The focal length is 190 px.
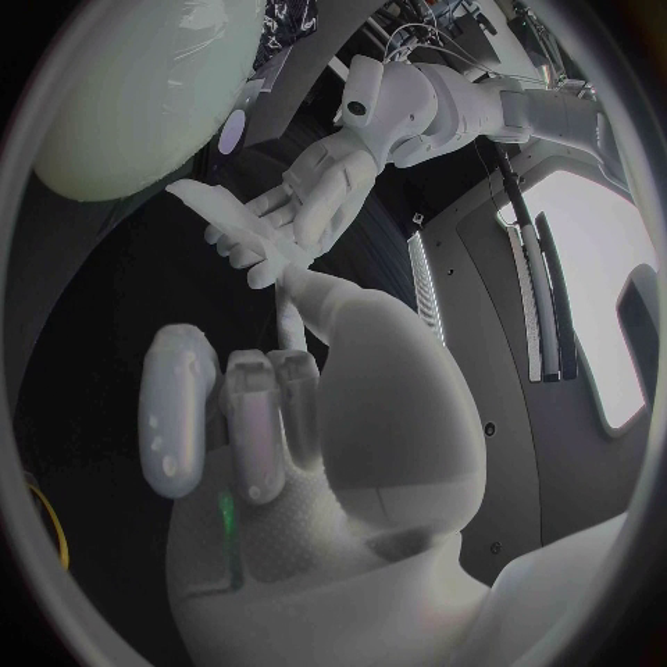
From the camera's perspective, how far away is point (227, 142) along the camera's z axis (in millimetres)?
272

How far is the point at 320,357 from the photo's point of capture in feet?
2.557

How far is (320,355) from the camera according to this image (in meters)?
0.794
